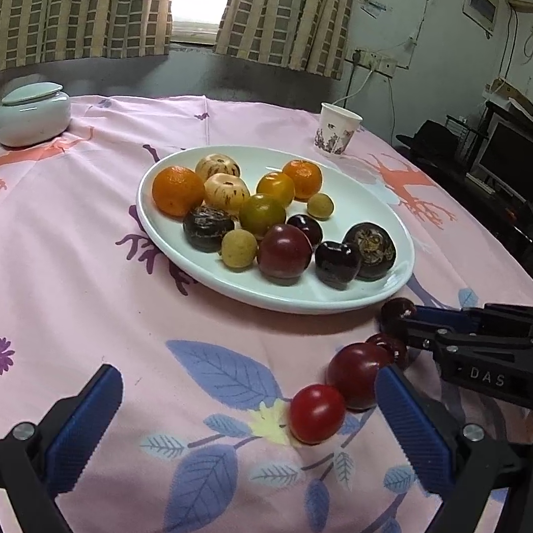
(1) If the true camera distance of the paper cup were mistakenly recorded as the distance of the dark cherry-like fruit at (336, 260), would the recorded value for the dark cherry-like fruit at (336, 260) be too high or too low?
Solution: too high
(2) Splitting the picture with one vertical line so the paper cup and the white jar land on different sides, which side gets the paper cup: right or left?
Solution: right
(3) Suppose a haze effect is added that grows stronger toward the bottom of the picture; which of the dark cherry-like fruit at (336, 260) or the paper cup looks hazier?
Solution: the dark cherry-like fruit
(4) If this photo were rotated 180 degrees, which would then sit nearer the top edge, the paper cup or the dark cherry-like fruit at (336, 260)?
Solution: the dark cherry-like fruit
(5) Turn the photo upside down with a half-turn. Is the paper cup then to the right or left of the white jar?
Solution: left
